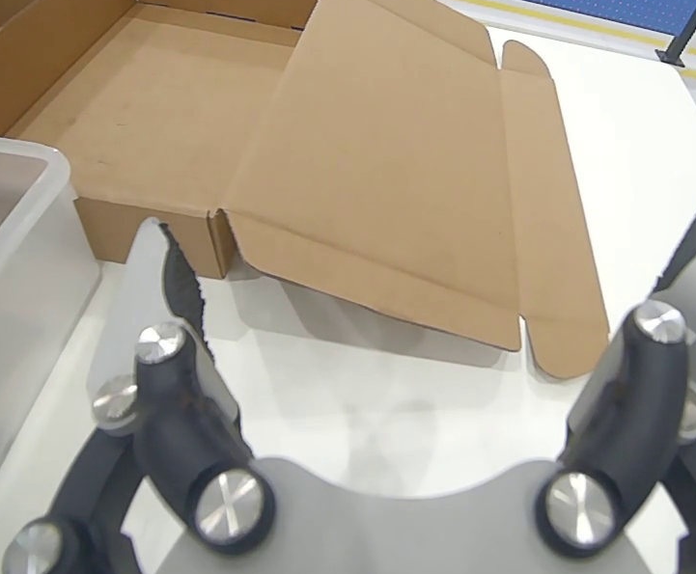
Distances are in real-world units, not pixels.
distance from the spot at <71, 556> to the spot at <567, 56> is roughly 61.2 cm
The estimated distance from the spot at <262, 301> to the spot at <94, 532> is 23.2 cm.
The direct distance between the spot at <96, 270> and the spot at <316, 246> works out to 14.2 cm.
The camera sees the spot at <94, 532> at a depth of 8.2 cm.
